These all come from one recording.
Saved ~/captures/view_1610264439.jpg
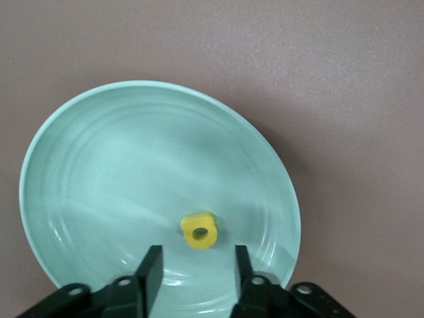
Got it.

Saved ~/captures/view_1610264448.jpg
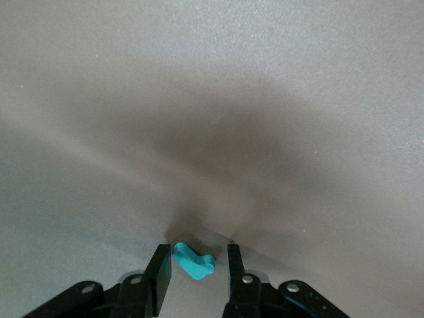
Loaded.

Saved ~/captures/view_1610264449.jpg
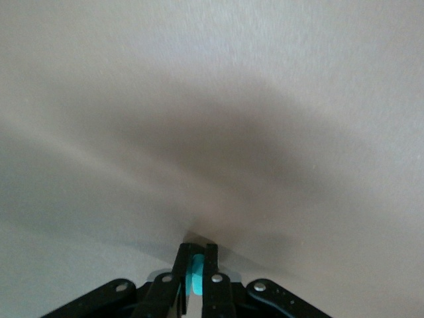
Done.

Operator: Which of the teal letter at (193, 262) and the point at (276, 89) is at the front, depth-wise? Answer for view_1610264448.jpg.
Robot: point at (276, 89)
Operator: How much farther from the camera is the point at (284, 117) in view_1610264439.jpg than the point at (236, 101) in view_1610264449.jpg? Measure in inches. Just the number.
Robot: 1.6
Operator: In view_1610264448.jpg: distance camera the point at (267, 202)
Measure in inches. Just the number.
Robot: 5.7
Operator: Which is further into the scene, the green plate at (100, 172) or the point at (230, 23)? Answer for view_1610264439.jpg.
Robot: green plate at (100, 172)
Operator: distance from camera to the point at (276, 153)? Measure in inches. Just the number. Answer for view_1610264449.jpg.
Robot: 5.3
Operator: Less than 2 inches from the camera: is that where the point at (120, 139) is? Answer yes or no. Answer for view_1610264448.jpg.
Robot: no
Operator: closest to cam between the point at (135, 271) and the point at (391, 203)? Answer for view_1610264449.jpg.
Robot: point at (391, 203)
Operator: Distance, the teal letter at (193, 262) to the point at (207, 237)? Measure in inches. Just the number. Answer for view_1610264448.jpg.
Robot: 0.7
